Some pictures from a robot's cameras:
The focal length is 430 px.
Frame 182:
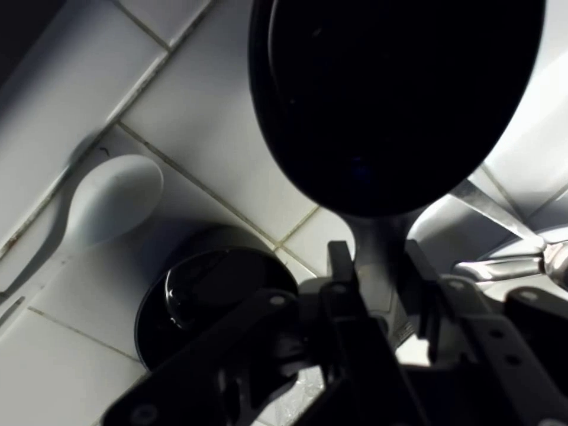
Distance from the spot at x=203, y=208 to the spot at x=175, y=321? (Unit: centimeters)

6.6 centimeters.

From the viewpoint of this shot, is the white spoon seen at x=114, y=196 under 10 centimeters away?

No.

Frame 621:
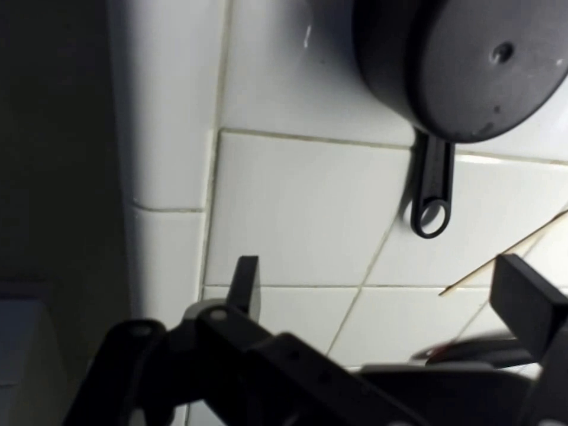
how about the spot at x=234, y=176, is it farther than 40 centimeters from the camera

No.

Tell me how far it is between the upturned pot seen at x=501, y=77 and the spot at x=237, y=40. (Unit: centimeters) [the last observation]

9.7 centimeters.

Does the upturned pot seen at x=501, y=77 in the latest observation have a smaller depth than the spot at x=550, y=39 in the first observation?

Yes.

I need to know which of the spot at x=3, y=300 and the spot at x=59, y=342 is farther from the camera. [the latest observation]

The spot at x=59, y=342.

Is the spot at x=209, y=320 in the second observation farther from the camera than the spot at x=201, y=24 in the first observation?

No.

